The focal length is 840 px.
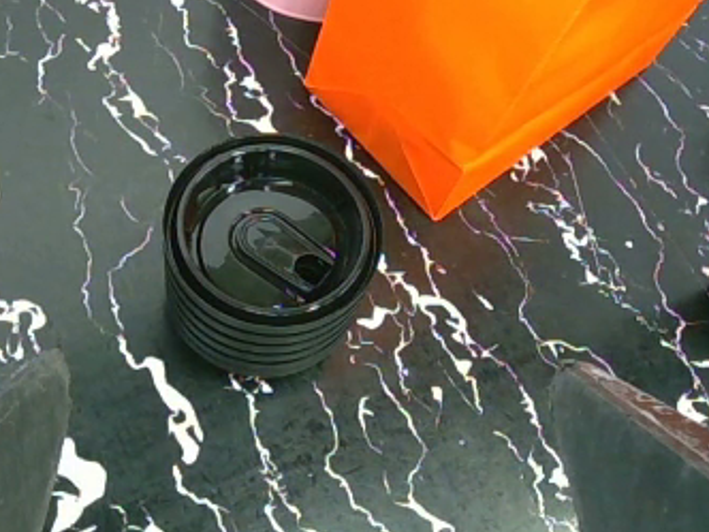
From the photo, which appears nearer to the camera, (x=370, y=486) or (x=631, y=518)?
(x=631, y=518)

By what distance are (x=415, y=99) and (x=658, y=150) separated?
7.69 inches

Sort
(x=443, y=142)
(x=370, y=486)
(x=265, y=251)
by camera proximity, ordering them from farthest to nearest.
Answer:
(x=443, y=142), (x=370, y=486), (x=265, y=251)

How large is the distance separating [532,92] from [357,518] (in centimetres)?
20.3

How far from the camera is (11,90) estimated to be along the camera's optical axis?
42.6cm

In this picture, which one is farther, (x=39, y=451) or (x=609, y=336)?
(x=609, y=336)

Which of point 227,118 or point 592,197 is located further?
point 592,197

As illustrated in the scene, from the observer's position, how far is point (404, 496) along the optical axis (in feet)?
1.25

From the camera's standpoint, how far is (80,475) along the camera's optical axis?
349 mm

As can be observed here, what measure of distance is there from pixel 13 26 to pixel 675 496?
43.9cm

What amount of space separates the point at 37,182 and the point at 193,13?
142 millimetres

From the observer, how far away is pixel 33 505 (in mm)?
128

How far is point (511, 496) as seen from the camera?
392 mm

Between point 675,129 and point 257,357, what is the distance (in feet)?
1.08

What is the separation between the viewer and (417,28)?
37.7 cm

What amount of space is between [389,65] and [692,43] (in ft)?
0.91

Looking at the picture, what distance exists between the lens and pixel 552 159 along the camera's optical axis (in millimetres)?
494

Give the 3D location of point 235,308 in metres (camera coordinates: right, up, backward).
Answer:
(-0.046, -0.017, -0.321)

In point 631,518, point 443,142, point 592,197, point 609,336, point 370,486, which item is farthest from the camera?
point 592,197

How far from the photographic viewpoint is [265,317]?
0.32 m

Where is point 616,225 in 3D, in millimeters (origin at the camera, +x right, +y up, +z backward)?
(150, 23, -484)

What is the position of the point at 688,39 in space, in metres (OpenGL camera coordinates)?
(0.227, 0.154, -0.574)

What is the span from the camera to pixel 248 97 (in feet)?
1.51
